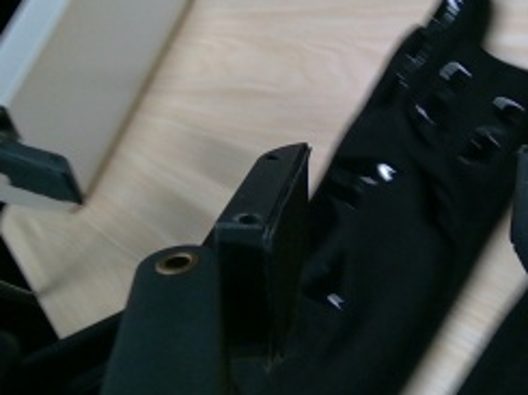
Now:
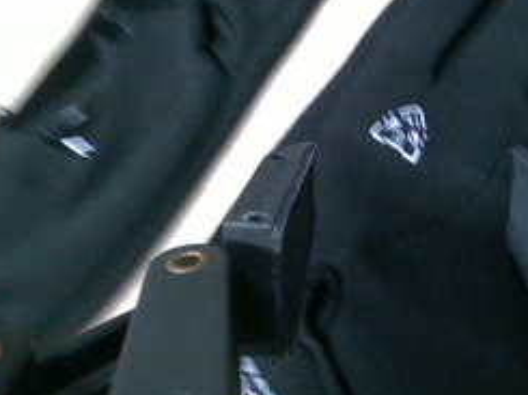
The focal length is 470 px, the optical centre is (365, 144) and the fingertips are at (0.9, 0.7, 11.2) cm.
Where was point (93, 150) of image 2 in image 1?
[343, 301]
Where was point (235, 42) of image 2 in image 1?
[456, 211]
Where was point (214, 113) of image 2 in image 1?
[442, 275]
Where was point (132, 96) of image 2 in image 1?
[371, 254]
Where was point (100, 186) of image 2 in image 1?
[352, 339]
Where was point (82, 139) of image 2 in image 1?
[336, 294]
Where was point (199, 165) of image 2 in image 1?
[432, 325]
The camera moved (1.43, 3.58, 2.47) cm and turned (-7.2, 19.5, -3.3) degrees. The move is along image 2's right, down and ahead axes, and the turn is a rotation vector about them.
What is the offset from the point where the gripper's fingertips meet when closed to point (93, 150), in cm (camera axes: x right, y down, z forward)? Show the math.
In image 1: (343, 301)
Lens distortion: small
With the camera's turn undone = (343, 301) rotated by (7.2, -19.5, 3.3) degrees = (169, 241)
Disparity in y = 241 - 150 = 91 px
Pixels from centre = 241 - 144 = 97 px
Depth = (focal length * move down - pixels from centre * move ahead) / disparity = (470 * 3.58 - 97 * 2.47) / 91 = (1682.6 - 239.59) / 91 = 1443.01 / 91 = 15.9 cm
Right of the camera = (x - centre x) * depth / focal length = (93 - 365) * 15.9 / 470 = -9.2 cm
Down from the camera = (y - centre y) * depth / focal length = (150 - 144) * 15.9 / 470 = 0.2 cm
Offset = (right, down, depth) - fingertips = (-9.2, 0.2, 15.9) - (0.9, 0.7, 11.2) = (-10.1, -0.5, 4.7) cm
Is that point where the fingertips would close? no
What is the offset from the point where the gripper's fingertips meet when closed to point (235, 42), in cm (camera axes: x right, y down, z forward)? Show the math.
In image 1: (456, 211)
Lens distortion: small
With the camera's turn undone = (456, 211) rotated by (7.2, -19.5, 3.3) degrees = (292, 151)
Disparity in y = 151 - 42 = 109 px
Pixels from centre = 151 - 144 = 7 px
Depth = (focal length * move down - pixels from centre * move ahead) / disparity = (470 * 3.58 - 7 * 2.47) / 109 = (1682.6 - 17.29) / 109 = 1665.31 / 109 = 15.3 cm
Right of the camera = (x - centre x) * depth / focal length = (235 - 365) * 15.3 / 470 = -4.2 cm
Down from the camera = (y - centre y) * depth / focal length = (42 - 144) * 15.3 / 470 = -3.3 cm
Offset = (right, down, depth) - fingertips = (-4.2, -3.3, 15.3) - (0.9, 0.7, 11.2) = (-5.1, -4.0, 4.1) cm
Is that point where the fingertips would close? no
